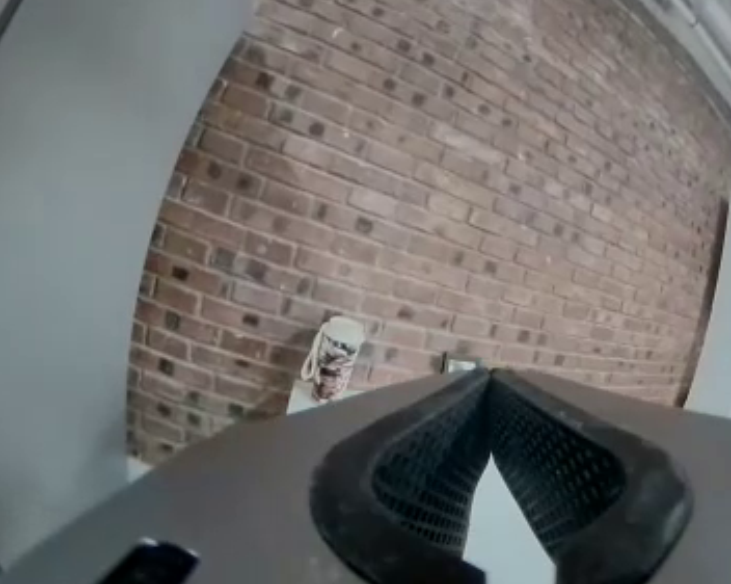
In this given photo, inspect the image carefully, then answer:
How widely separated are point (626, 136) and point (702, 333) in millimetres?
1176

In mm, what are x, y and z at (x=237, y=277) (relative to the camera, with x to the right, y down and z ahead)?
(-289, -26, 742)

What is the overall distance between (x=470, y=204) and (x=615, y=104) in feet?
2.349

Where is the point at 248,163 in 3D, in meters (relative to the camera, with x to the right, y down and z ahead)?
(-0.275, -0.271, 0.688)

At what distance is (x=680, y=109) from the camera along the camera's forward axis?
742mm

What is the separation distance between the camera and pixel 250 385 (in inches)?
31.35

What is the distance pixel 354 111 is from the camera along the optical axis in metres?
0.678

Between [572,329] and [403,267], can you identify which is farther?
[572,329]

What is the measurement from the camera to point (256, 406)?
2.654ft

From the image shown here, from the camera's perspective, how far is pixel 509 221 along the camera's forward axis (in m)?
0.776

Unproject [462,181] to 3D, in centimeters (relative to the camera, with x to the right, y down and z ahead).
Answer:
(23.6, -27.9, 73.9)

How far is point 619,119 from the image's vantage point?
733mm

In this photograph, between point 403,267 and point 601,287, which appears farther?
point 601,287

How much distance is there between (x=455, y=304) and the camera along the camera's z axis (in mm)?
810

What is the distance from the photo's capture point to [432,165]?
0.724 meters

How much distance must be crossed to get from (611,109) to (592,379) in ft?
3.296

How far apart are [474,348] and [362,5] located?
96.5 cm

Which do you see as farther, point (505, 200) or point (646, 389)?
point (646, 389)

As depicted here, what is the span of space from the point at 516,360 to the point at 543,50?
3.227 feet

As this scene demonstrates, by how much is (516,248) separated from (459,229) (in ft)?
0.602

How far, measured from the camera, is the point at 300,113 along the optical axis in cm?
67.1
